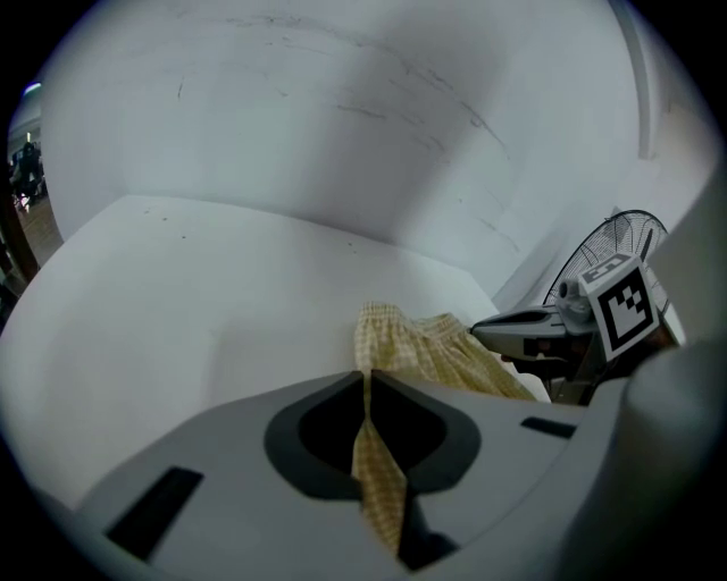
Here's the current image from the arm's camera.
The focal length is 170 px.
Compute the depth difference, the spot at pixel x=482, y=316 minus the spot at pixel x=300, y=234. I need it in mm. Answer in JSON.
Answer: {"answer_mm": 64}
Compute the depth difference, the spot at pixel x=382, y=297 minus the spot at pixel x=227, y=287. I need it in mm. Answer in JSON.
Answer: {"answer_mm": 82}
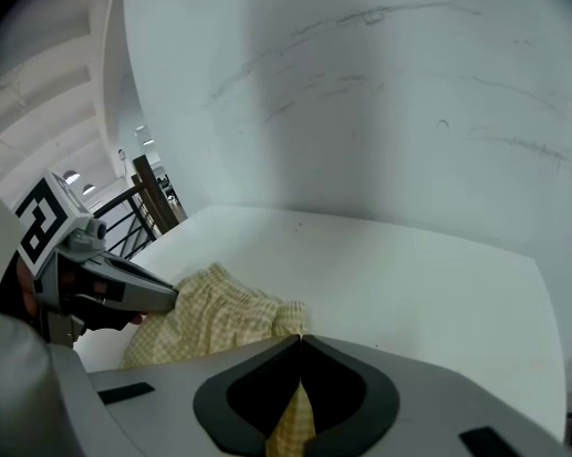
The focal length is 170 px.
Compute the depth difference, the spot at pixel x=453, y=230 minus the spot at pixel x=261, y=357. I need it in mm. Answer in JSON.
Answer: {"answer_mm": 98}
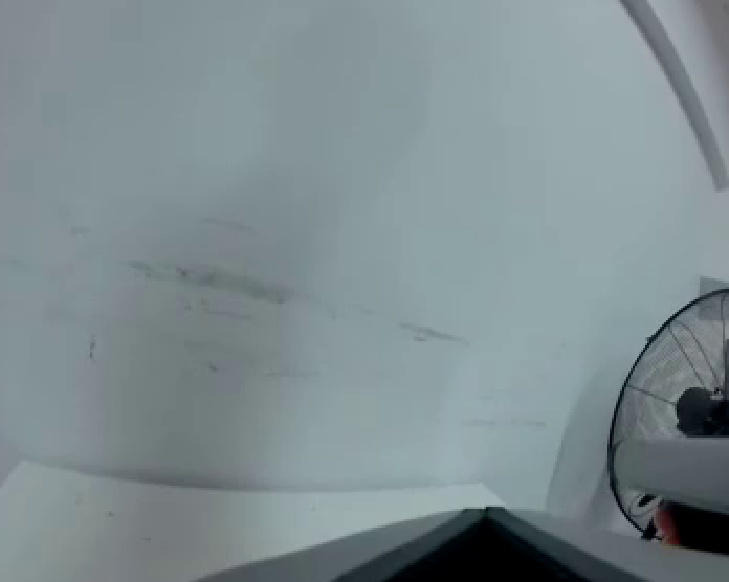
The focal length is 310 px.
Compute the depth difference, the spot at pixel x=612, y=310 minus the spot at pixel x=214, y=386. I need it in mm. Answer in JSON.
Answer: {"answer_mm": 252}
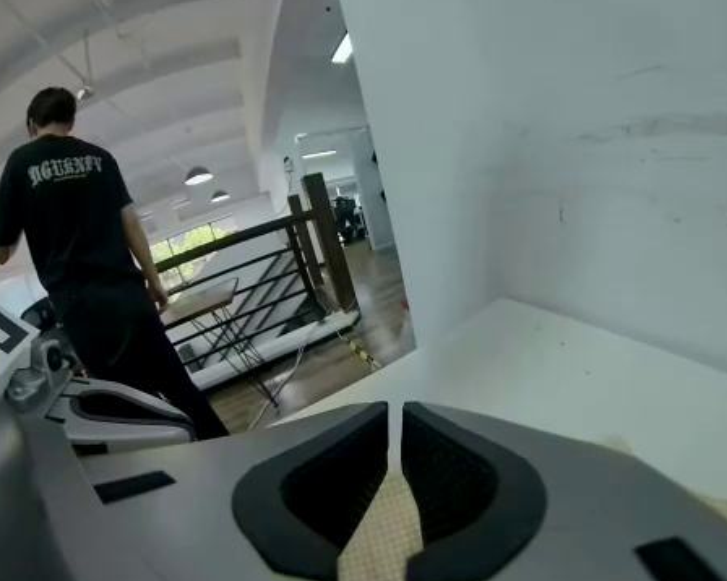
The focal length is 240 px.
Compute the depth difference, the spot at pixel x=198, y=237 minus the spot at pixel x=333, y=99. I need it in mm. Answer in JSON.
Answer: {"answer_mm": 506}
